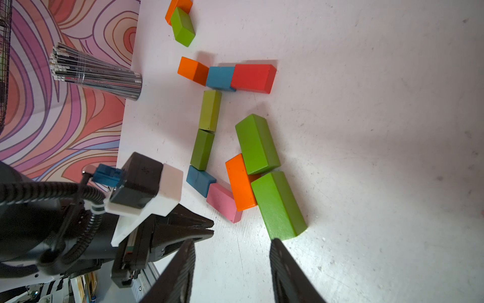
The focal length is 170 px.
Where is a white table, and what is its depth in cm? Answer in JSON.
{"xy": [367, 131], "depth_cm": 14.8}
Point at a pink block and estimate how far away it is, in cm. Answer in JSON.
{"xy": [223, 202], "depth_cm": 23.8}
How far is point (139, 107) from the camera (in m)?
0.528
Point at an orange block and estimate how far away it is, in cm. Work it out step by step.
Location: (241, 182)
Edges: (231, 185), (258, 177)
Size in the image = √((258 − 231)² + (185 − 177)²) = 28 px
Physical size ≈ 3.5 cm
Depth = focal length × physical size / size in the image = 170 × 3.5 / 28 = 21.2 cm
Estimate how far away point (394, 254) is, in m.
0.132
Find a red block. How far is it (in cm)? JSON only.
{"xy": [253, 78], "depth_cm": 21.6}
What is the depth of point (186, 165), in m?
0.334
